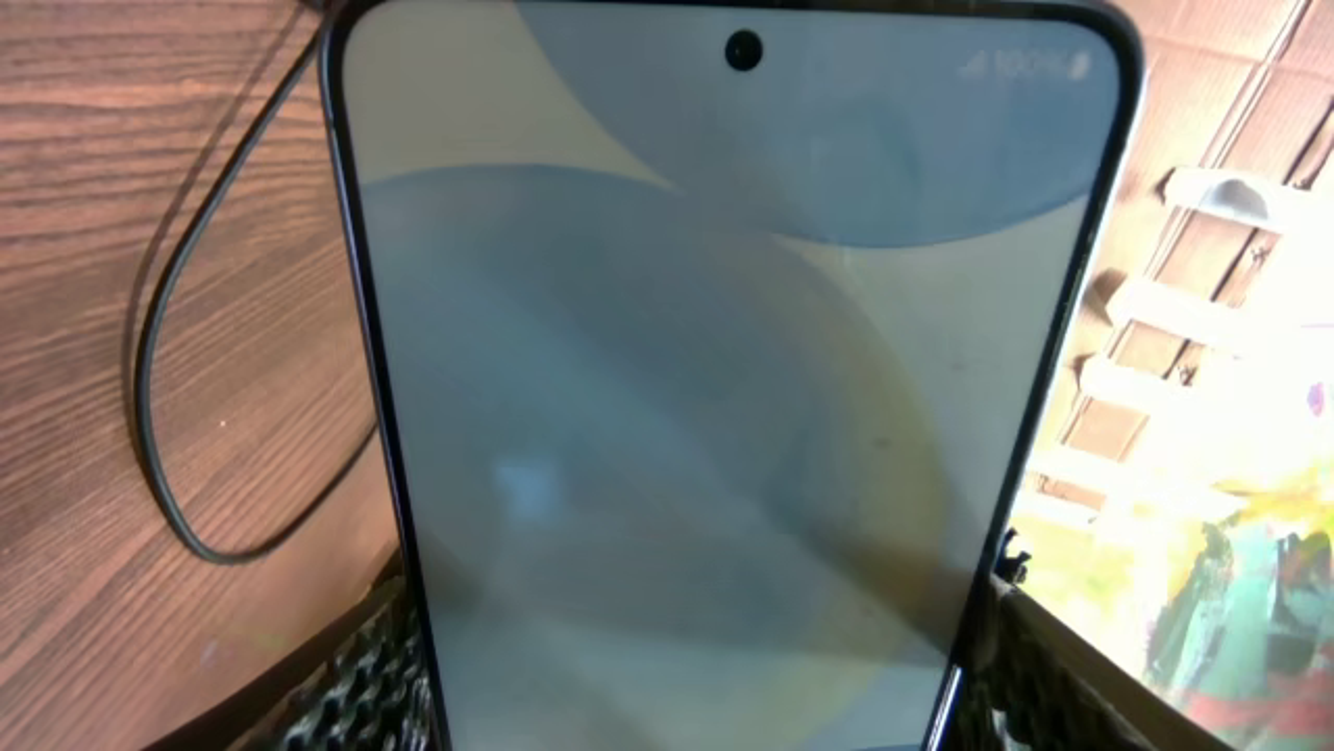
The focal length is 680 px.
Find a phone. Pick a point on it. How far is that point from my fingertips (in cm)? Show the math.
Where the fingertips would meet: pixel (662, 616), depth ≈ 9.5 cm
Phone: pixel (724, 215), depth ≈ 7.1 cm
Forward = object depth - fingertip depth = 7.1 - 9.5 = -2.4 cm
Right of the fingertips ≈ 0.7 cm
Down from the fingertips ≈ -5.1 cm
Straight-line distance = √(forward² + right² + down²) = √((-2.4)² + 0.7² + (-5.1)²) = 5.7 cm
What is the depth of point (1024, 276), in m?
0.072
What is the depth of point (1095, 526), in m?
1.014
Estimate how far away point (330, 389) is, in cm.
38.5
